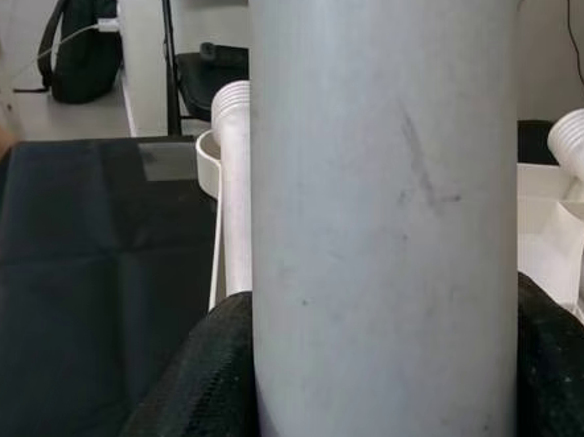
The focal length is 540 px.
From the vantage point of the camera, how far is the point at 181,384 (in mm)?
68

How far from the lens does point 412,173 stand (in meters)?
0.060

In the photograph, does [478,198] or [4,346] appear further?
[4,346]

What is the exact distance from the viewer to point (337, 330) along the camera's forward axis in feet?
0.199

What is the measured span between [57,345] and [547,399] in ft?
0.931

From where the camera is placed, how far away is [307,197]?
63mm

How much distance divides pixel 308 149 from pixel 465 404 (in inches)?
1.38

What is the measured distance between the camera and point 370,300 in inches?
2.35

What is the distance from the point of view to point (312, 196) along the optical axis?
0.063 metres

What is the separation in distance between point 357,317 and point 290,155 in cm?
2.1

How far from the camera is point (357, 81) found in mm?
61

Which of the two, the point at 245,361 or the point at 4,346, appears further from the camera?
the point at 4,346

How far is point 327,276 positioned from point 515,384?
2.9 cm

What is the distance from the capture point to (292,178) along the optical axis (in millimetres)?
65

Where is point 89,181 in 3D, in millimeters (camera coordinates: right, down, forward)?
(-152, -27, 413)

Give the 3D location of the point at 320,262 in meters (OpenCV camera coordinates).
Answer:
(0.003, 0.005, 0.062)

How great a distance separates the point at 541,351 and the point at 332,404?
0.028 meters

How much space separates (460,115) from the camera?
62mm

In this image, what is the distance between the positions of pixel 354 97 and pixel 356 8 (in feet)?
0.033

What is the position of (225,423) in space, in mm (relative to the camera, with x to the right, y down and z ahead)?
(-8, 24, 61)
